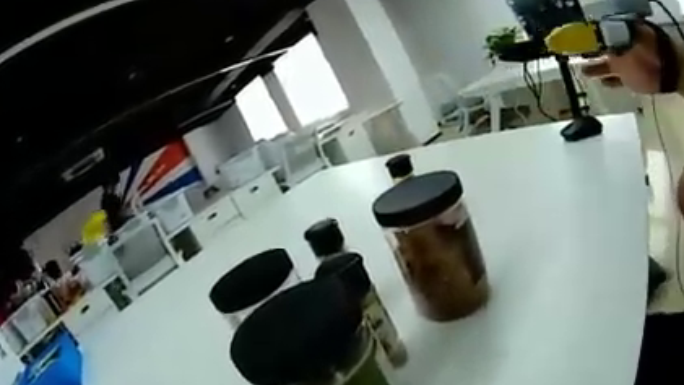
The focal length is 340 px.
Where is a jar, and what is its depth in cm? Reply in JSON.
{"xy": [423, 218], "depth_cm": 27.2}
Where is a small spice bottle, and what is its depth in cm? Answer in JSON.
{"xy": [340, 263], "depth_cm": 27.0}
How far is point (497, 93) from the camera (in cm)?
205.4
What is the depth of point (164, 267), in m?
2.208
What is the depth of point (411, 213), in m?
0.272
